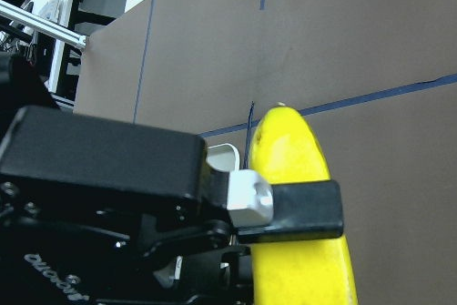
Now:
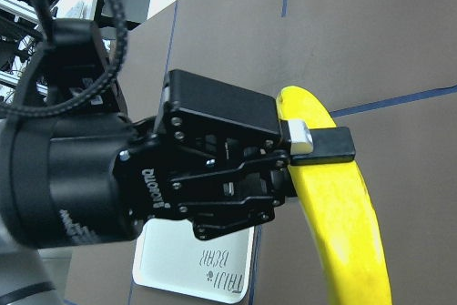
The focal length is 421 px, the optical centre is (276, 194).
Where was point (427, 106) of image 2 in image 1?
[409, 100]
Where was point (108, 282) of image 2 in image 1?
hidden
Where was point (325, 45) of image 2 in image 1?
[304, 39]
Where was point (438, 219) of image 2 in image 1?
[421, 218]
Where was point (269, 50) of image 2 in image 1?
[248, 44]
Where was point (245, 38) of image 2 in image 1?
[223, 32]
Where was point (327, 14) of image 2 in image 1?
[306, 6]
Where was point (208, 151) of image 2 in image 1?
moved
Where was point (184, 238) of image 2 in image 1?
hidden
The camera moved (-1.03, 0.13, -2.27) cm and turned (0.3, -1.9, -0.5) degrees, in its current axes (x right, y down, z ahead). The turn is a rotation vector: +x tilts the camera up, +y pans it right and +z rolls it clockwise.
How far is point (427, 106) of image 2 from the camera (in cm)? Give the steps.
In image 1: (409, 100)
Lens distortion: small
With the camera's turn undone = (409, 100) rotated by (-0.3, 1.9, 0.5) degrees = (425, 103)
Shift in y = 103 - 106 = -3 px, too small to triangulate
Depth by eye: about 51.3 cm
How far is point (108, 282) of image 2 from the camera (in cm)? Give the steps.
In image 1: hidden, so can't triangulate
Depth by eye: about 102.6 cm
